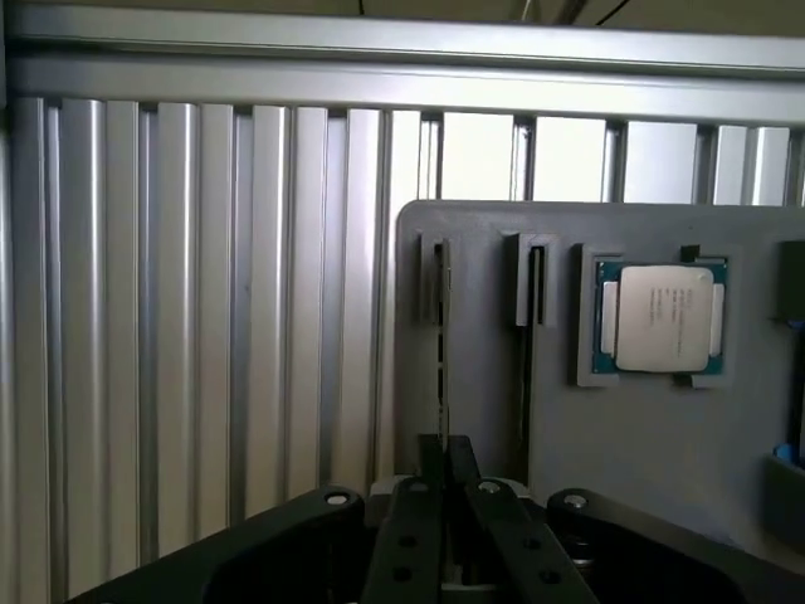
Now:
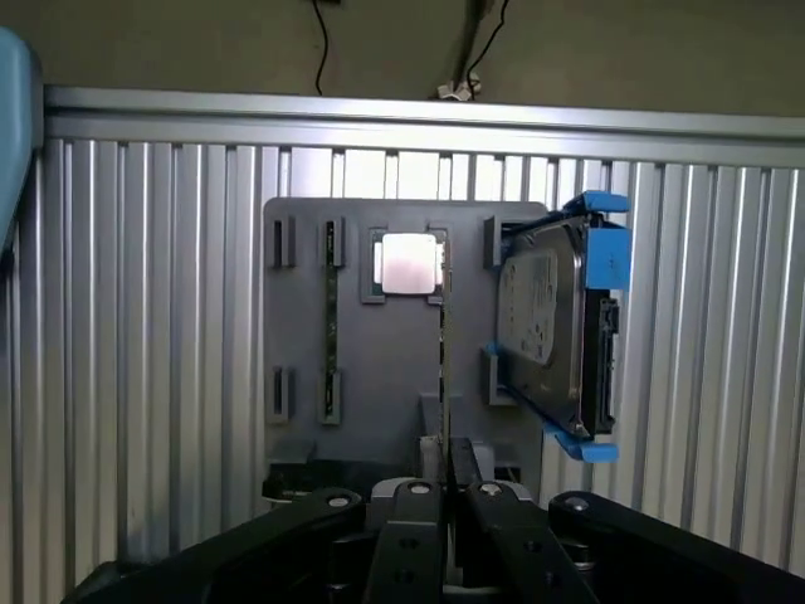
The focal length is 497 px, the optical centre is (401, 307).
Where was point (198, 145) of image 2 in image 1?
[278, 108]
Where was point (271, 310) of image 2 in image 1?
[408, 395]
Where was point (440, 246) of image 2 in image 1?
[720, 287]
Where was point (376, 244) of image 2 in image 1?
[607, 285]
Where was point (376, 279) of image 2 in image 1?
[605, 347]
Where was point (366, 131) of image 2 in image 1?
[571, 84]
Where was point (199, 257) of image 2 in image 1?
[280, 303]
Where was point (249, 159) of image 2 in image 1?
[368, 132]
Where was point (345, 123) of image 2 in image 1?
[530, 72]
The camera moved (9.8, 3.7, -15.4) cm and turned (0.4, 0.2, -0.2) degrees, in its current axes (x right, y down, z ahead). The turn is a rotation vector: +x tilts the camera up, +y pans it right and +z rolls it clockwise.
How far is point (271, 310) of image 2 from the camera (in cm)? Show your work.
Match in image 1: (408, 395)
Lens distortion: small
With the camera's turn undone = (408, 395) rotated by (-0.4, -0.2, 0.2) degrees = (406, 399)
Disparity in x = 406 − 271 = 135 px
Pixels from centre = 406 − 401 = 5 px
Depth = (focal length × move right − pixels from centre × move ahead) / disparity = (497 × 9.8 − 5 × (-15.4)) / 135 = (4870.6 − (-77)) / 135 = 4947.6 / 135 = 36.6 cm
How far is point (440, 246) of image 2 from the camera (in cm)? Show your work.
Match in image 1: (720, 287)
Lens distortion: small
With the camera's turn undone = (720, 287) rotated by (-0.4, -0.2, 0.2) degrees = (718, 292)
Disparity in x = 718 − 440 = 278 px
Pixels from centre = 718 − 401 = 317 px
Depth = (focal length × move right − pixels from centre × move ahead) / disparity = (497 × 9.8 − 317 × (-15.4)) / 278 = (4870.6 − (-4881.8)) / 278 = 9752.4 / 278 = 35.1 cm
